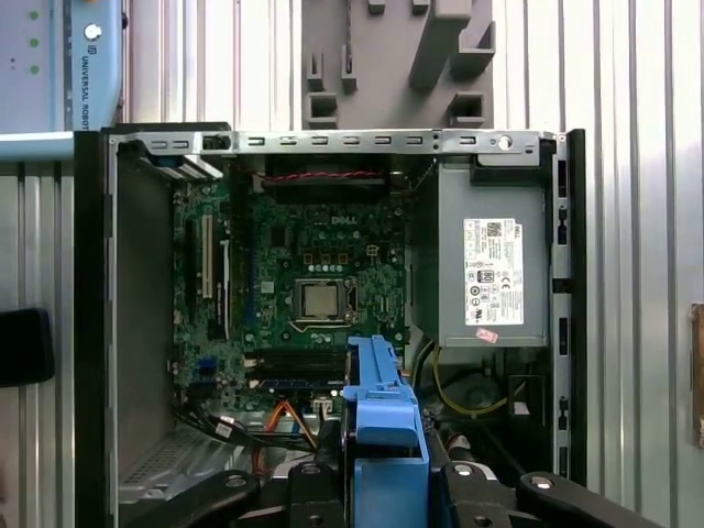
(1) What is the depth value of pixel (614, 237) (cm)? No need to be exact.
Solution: Estimated at 47 cm.
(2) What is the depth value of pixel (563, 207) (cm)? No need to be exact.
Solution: Estimated at 31 cm.
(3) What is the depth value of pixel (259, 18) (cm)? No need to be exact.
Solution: Estimated at 47 cm.
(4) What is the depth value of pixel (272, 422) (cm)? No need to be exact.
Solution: Estimated at 42 cm.
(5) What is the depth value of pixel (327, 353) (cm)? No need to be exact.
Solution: Estimated at 45 cm.
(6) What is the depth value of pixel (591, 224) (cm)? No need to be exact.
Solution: Estimated at 47 cm.
